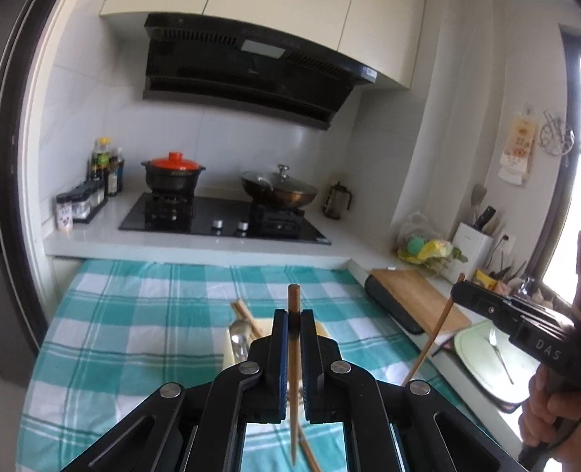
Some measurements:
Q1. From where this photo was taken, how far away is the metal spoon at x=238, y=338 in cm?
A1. The metal spoon at x=238, y=338 sits about 34.7 cm away.

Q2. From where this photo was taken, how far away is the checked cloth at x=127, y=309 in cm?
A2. The checked cloth at x=127, y=309 sits about 46.4 cm away.

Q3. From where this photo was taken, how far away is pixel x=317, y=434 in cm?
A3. Pixel x=317, y=434 sits about 31.7 cm away.

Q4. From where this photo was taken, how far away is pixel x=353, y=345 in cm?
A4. Pixel x=353, y=345 sits about 54.0 cm away.

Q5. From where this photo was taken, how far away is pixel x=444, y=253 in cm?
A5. Pixel x=444, y=253 sits about 84.5 cm away.

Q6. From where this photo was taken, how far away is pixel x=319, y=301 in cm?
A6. Pixel x=319, y=301 sits about 68.2 cm away.

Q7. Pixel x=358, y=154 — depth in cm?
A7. Somewhere near 123.5 cm.

